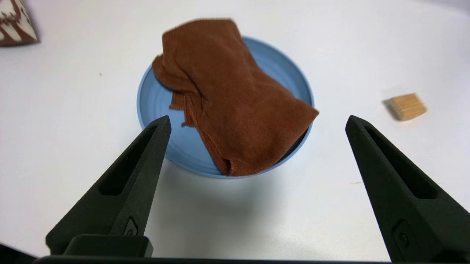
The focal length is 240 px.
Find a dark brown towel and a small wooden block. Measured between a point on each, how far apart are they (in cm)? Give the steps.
Dark brown towel: pixel (250, 119), depth ≈ 23.1 cm
Small wooden block: pixel (407, 105), depth ≈ 29.7 cm
Difference in the image plane ≈ 20.2 cm
Depth difference = 29.7 - 23.1 = 6.6 cm
Total distance = √(difference in the image plane² + depth difference²) = √(20.2² + 6.6²) = 21.3 cm
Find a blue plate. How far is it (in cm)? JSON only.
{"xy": [186, 150], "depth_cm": 25.8}
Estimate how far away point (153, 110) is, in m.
0.271
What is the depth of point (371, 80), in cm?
34.0
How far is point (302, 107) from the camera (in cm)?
24.4
